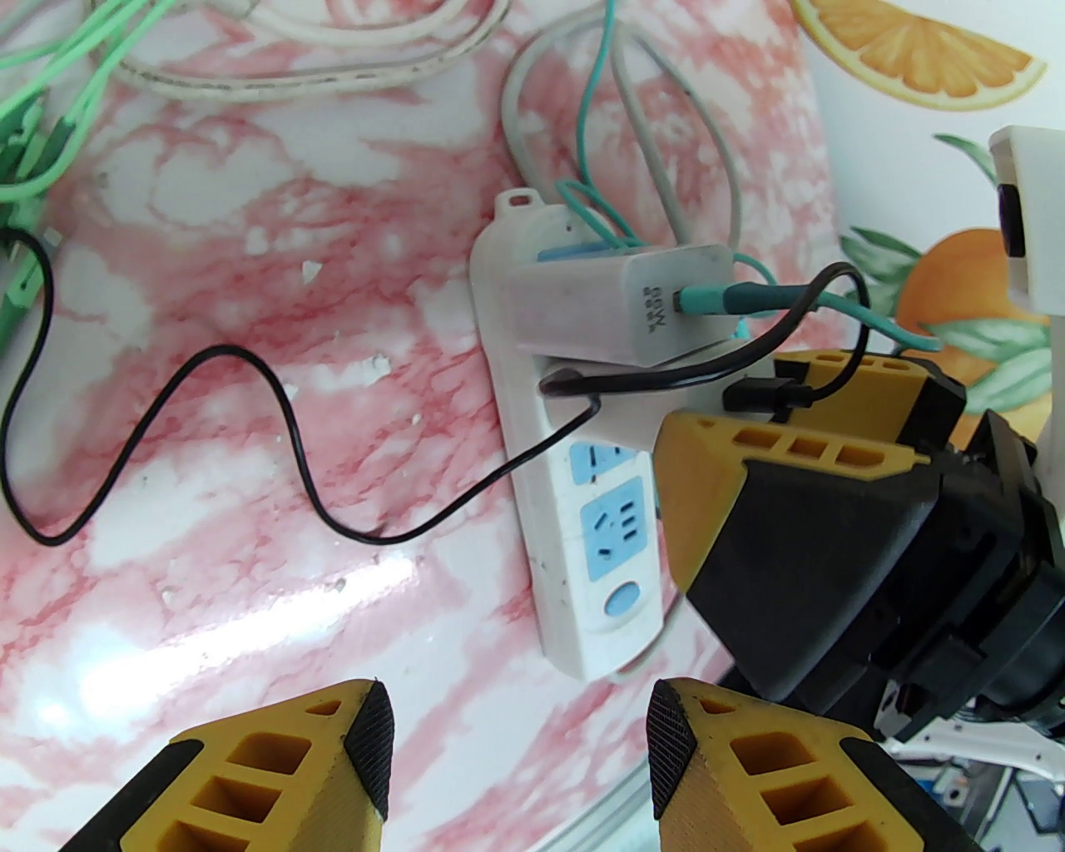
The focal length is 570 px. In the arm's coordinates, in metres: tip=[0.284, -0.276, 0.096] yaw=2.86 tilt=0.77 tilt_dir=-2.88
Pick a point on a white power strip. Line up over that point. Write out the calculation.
White power strip: pixel (586, 498)
Where the gripper would land: (295, 554)
Error right in the picture ≈ 0.097 m
Error up in the picture ≈ 0.008 m
Picture right, in the arm's axes = (cos(yaw), sin(yaw)) = (cos(2.86), sin(2.86)) = (-0.961, 0.278)
Picture up, in the arm's axes = (-sin(yaw), cos(yaw)) = (-0.278, -0.961)
Move = error right × picture right + error up × picture up = 0.097 × (-0.961, 0.278) + 0.008 × (-0.278, -0.961) = (-0.095, 0.019) m
Target = tip + move = (0.284, -0.276) + (-0.095, 0.019) = (0.189, -0.257) m
Distance to move = √((-0.095)² + 0.019²) = 0.097 m
Lined up before moving (within 0.02 m)? 0.097 ≥ 0.02, so no
